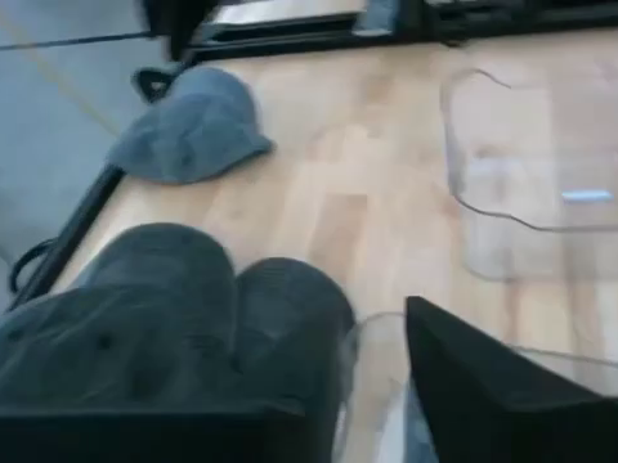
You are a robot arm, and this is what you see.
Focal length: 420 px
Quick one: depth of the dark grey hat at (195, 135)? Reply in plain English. The dark grey hat at (195, 135) lies at roughly 51.0 cm from the camera.
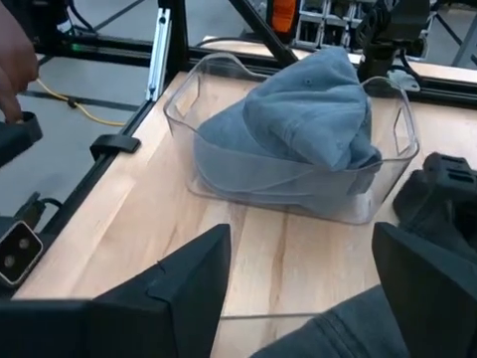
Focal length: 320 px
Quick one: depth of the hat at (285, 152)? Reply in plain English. The hat at (285, 152) lies at roughly 30.0 cm from the camera.
